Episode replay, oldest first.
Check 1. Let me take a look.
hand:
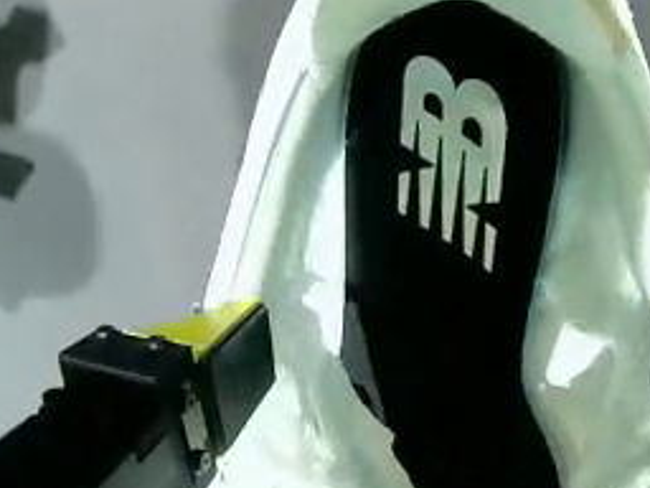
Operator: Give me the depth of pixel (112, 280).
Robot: 9.0 inches.
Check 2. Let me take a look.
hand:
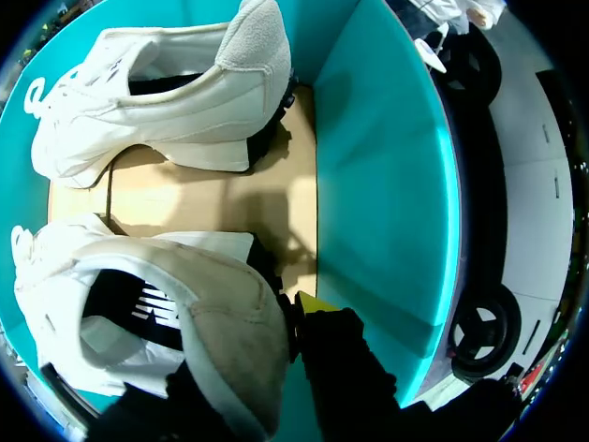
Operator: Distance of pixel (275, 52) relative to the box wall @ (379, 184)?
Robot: 3.3 inches.
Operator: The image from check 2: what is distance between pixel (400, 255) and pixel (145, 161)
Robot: 8.3 inches.
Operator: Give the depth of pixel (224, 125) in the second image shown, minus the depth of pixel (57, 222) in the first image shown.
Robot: -4.9 inches.
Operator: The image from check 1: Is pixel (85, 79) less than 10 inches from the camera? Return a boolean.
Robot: True
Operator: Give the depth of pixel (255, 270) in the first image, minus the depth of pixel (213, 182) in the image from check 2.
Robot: -1.7 inches.
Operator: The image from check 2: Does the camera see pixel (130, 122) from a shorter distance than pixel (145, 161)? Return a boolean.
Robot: True
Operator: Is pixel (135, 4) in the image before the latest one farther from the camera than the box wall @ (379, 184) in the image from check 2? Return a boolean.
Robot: True
